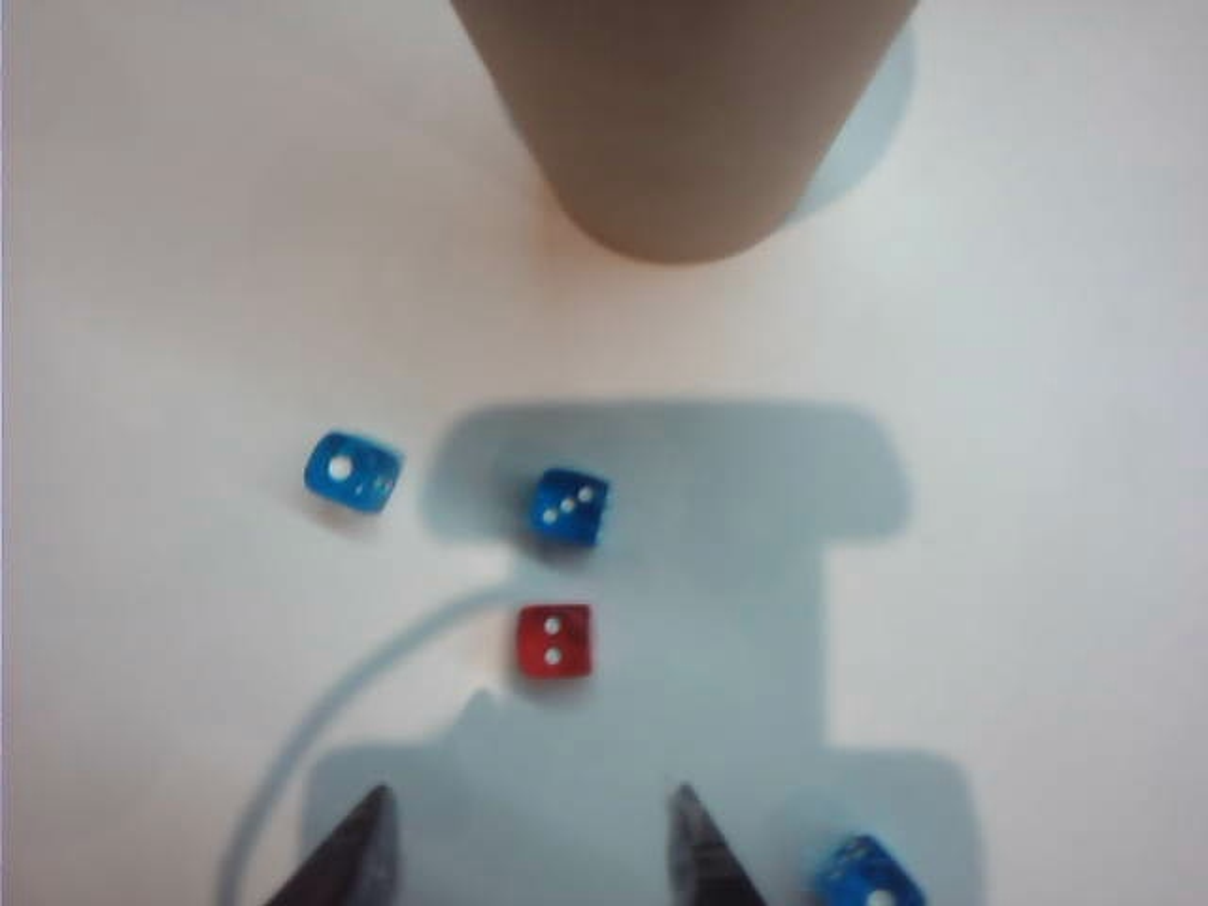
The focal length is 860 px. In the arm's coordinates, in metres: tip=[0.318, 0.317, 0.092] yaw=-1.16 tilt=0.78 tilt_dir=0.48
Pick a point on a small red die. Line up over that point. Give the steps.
Small red die: pixel (553, 642)
Going straight down, the gripper lands at: (585, 736)
Offset right in the image ≈ -0.004 m
Offset up in the image ≈ 0.015 m
Image right, in the arm's axes = (cos(yaw), sin(yaw)) = (cos(-1.16), sin(-1.16)) = (0.399, -0.917)
Image up, in the arm's axes = (-sin(yaw), cos(yaw)) = (0.917, 0.399)
Move = offset right × image right + offset up × image up = -0.004 × (0.399, -0.917) + 0.015 × (0.917, 0.399) = (0.012, 0.010) m
New position = tip + move = (0.318, 0.317) + (0.012, 0.010) = (0.330, 0.327) m
Distance to move = √(0.012² + 0.010²) = 0.016 m
Lined up before the move (within 0.02 m)? 0.016 < 0.02, so yes
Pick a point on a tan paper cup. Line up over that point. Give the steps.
Tan paper cup: pixel (680, 114)
Going straight down, the gripper lands at: (585, 736)
Offset right in the image ≈ 0.016 m
Offset up in the image ≈ 0.078 m
Image right, in the arm's axes = (cos(yaw), sin(yaw)) = (cos(-1.16), sin(-1.16)) = (0.399, -0.917)
Image up, in the arm's axes = (-sin(yaw), cos(yaw)) = (0.917, 0.399)
Move = offset right × image right + offset up × image up = 0.016 × (0.399, -0.917) + 0.078 × (0.917, 0.399) = (0.078, 0.016) m
New position = tip + move = (0.318, 0.317) + (0.078, 0.016) = (0.396, 0.333) m
Distance to move = √(0.078² + 0.016²) = 0.080 m
Lined up before the move (within 0.02 m)? 0.080 ≥ 0.02, so no
